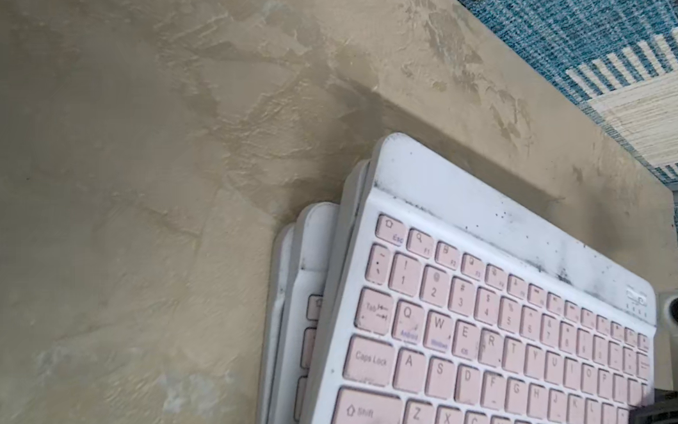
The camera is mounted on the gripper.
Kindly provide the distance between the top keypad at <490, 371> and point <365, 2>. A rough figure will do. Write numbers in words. seven inches
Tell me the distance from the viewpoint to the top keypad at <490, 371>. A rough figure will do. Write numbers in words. eight inches
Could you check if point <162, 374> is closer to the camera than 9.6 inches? yes
